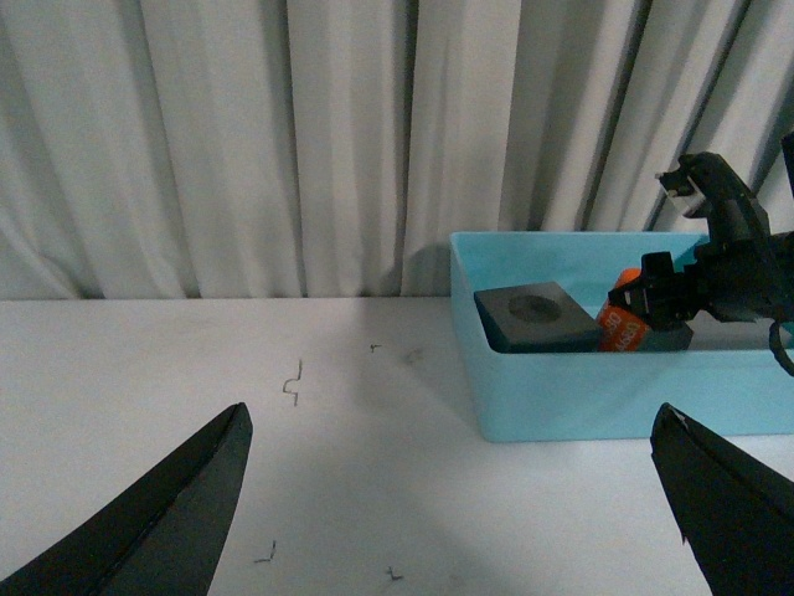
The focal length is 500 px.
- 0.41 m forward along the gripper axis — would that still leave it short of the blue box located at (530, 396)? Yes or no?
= No
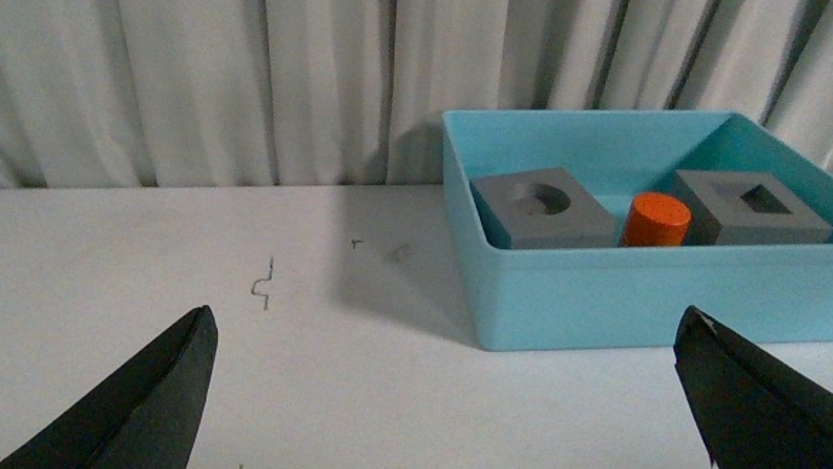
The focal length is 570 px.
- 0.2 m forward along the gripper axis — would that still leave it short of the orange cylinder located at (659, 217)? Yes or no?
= Yes
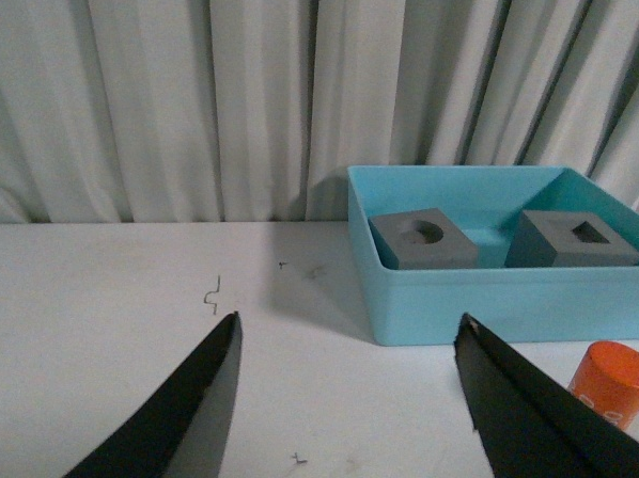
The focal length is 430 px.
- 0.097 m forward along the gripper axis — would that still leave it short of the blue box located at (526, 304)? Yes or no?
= Yes
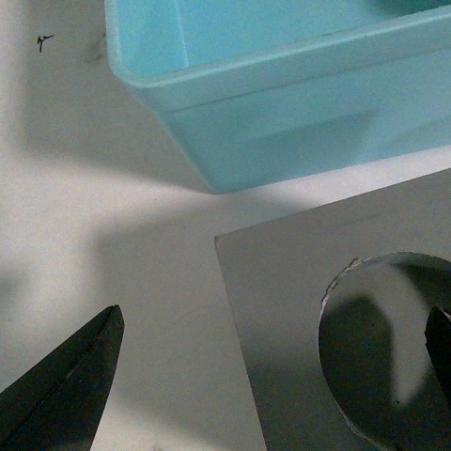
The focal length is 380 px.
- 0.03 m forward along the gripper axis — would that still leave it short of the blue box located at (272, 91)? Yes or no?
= Yes
